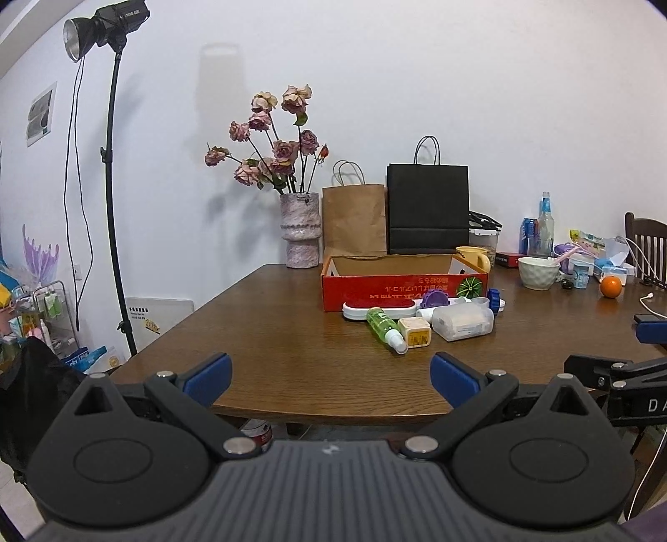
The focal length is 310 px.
farther of the point at (257, 414) and the point at (79, 319): The point at (79, 319).
3D dist the point at (85, 237) to the point at (523, 121): 203.6 centimetres.
viewer distance to the point at (116, 355): 134.4 centimetres.
the point at (85, 237) distance from viewpoint: 121.9 centimetres.
additional distance the point at (523, 121) beyond the point at (471, 400): 80.7 centimetres.
sensor-to-point at (184, 136) distance: 105.3 centimetres.
line length the point at (471, 400) to the point at (257, 414): 28.6 centimetres.
dist the point at (184, 136) to the point at (79, 319): 122.9 centimetres.
